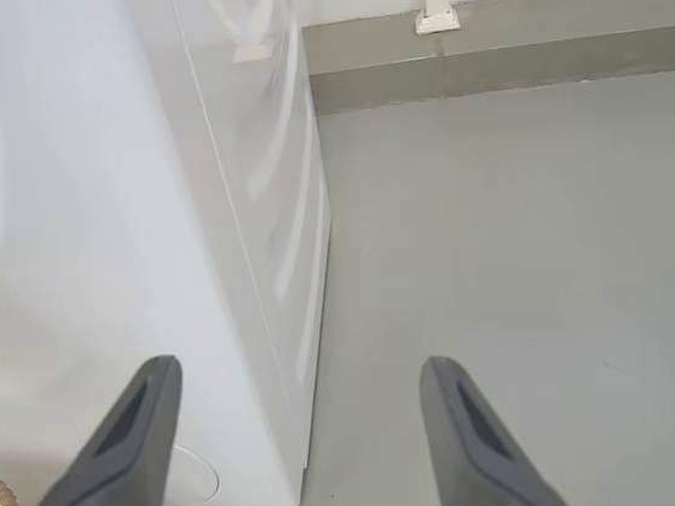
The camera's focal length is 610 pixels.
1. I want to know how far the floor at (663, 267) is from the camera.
Roughly 0.612m.
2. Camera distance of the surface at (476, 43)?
Roughly 0.956m.
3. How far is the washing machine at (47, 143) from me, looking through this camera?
Roughly 0.245m.
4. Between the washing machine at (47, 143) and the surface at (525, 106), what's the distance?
Roughly 0.807m.
